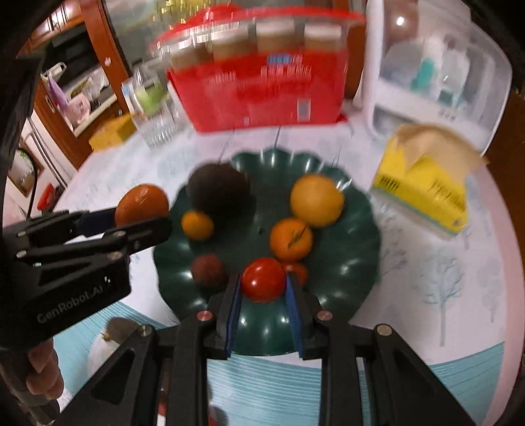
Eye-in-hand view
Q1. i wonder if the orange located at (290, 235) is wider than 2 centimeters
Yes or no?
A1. Yes.

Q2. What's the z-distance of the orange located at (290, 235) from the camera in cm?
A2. About 17.3 centimeters.

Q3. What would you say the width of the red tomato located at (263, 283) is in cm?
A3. About 2.5 centimeters.

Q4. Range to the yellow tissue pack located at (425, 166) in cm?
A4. About 16.4 centimeters.

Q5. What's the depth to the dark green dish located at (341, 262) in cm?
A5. About 18.3 centimeters.

